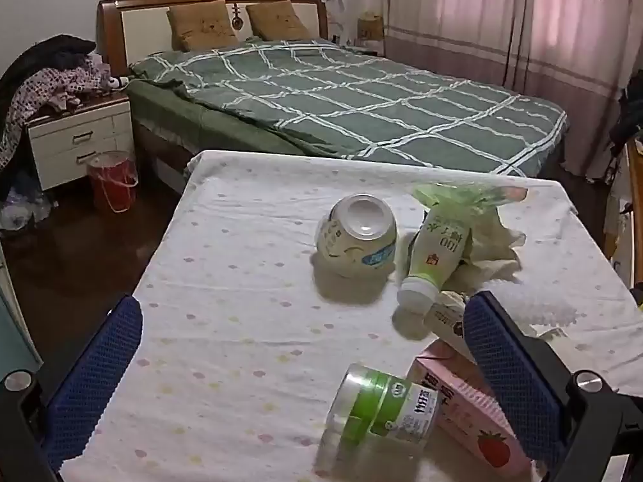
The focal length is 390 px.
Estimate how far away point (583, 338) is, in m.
0.32
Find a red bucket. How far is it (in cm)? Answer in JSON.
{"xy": [112, 178], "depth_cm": 178.6}
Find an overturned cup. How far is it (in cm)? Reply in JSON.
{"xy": [356, 237], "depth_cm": 38.1}
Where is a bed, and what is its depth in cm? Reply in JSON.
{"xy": [333, 89], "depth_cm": 192.2}
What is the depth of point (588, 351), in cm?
30.0
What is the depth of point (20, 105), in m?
1.56
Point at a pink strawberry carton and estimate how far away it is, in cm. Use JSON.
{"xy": [476, 418], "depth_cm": 21.7}
